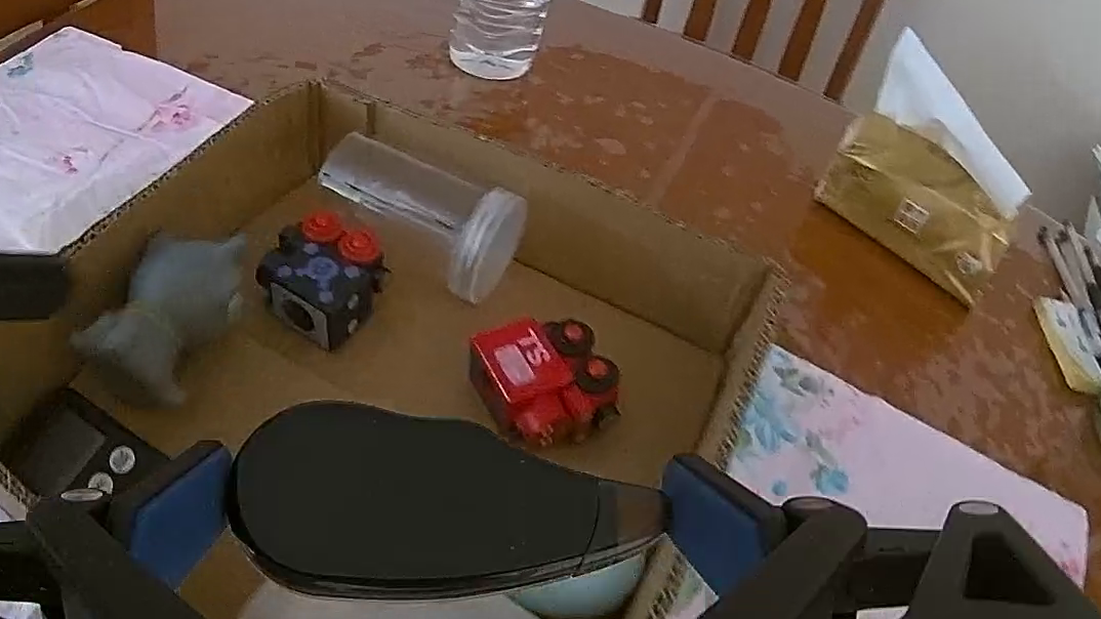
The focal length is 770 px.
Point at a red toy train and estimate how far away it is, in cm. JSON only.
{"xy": [540, 380], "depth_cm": 28.9}
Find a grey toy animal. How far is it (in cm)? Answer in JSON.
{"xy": [188, 283], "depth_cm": 28.6}
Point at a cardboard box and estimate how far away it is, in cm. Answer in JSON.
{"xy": [678, 305], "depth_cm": 34.2}
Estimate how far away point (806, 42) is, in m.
1.043
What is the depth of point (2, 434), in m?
0.268
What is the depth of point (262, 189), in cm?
37.3
